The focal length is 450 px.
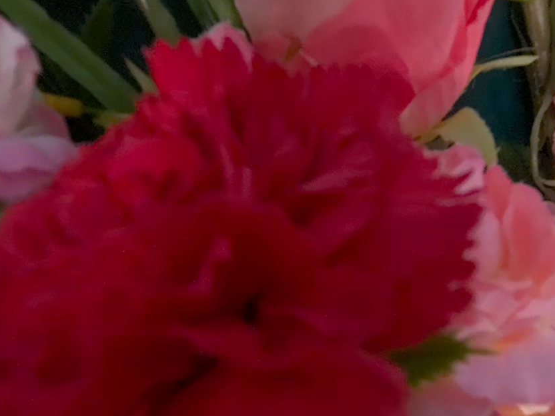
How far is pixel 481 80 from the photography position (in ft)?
0.459

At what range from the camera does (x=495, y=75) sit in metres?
0.141

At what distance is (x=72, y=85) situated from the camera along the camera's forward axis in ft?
0.312

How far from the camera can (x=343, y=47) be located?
8.5 centimetres

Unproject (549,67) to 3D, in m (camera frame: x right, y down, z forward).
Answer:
(0.082, -0.040, 0.126)

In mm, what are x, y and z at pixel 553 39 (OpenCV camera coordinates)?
(82, -46, 124)

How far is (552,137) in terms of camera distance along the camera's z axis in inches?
5.20

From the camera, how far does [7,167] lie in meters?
0.067

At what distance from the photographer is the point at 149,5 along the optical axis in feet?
0.305

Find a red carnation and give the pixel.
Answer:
(181, 301)

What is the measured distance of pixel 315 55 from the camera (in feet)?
0.283
